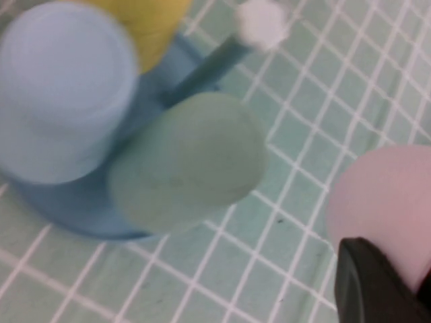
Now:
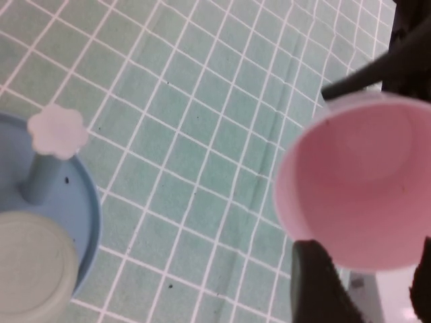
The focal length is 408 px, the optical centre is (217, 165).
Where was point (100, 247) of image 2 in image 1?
hidden
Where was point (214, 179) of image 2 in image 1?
[330, 125]
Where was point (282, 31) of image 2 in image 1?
out of view
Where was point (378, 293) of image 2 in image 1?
out of view
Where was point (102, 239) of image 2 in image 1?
hidden
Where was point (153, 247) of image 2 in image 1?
[269, 179]
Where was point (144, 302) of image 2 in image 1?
[258, 229]
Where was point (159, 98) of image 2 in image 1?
[287, 35]
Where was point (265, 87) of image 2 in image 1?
[387, 42]
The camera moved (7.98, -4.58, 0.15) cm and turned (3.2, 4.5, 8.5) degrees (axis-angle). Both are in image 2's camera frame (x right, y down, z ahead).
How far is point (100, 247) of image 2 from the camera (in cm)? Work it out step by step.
Match in image 1: hidden, so can't triangulate
Depth ≈ 35.4 cm
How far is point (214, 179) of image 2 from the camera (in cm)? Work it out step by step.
Match in image 1: (330, 125)
Lens distortion: small
With the camera's turn undone = (330, 125) rotated by (-3.2, -4.5, -8.5) degrees = (291, 135)
Shift in x = 291 - 214 = 77 px
Pixels from centre = 291 - 217 = 74 px
Depth = (focal length · move right - pixels from centre · move ahead) / shift = (408 · 7.98 - 74 · 0.15) / 77 = (3255.84 - 11.1) / 77 = 3244.74 / 77 = 42.1 cm
